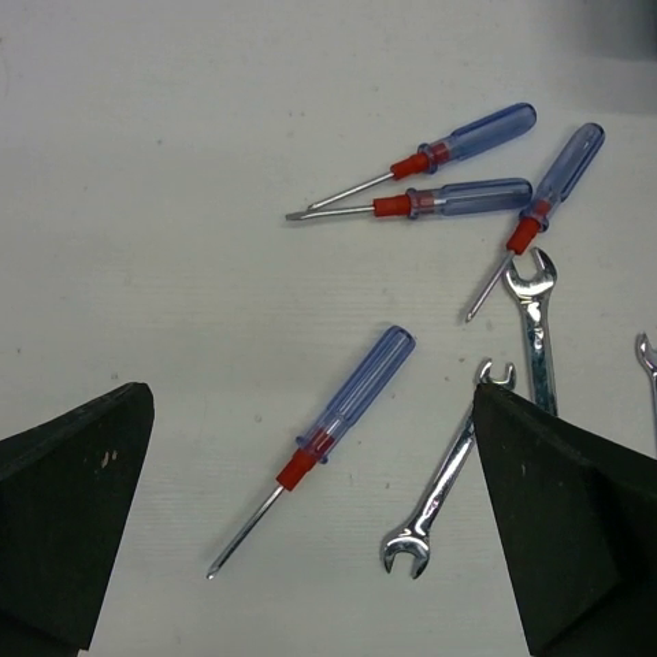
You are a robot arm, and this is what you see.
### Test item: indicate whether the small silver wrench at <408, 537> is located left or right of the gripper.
That's right.

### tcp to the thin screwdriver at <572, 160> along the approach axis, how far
I'd say 22.4 cm.

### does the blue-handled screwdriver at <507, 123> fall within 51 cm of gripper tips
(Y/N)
Y

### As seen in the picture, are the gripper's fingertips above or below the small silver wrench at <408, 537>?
The gripper's fingertips appear above the small silver wrench at <408, 537> in the picture.

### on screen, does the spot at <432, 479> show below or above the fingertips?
In the picture, the spot at <432, 479> is below the fingertips.

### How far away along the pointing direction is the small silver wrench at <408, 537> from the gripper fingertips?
It's 3.0 cm.

